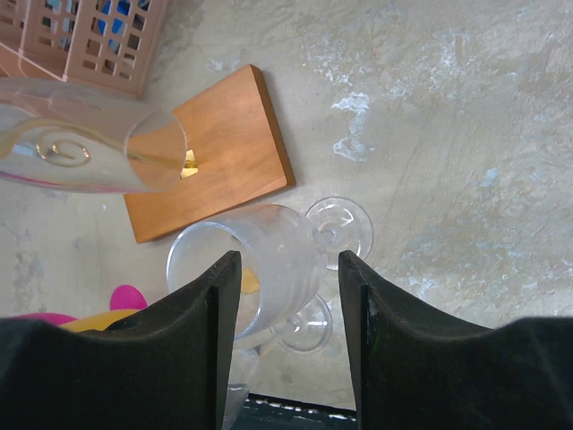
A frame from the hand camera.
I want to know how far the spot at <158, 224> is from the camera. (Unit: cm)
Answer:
39.5
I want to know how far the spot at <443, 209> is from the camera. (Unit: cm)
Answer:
28.2
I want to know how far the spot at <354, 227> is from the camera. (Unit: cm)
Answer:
31.6
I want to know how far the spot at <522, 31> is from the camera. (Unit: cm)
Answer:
24.8
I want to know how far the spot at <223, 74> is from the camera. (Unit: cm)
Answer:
36.2
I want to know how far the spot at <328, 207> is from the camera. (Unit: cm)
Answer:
32.5
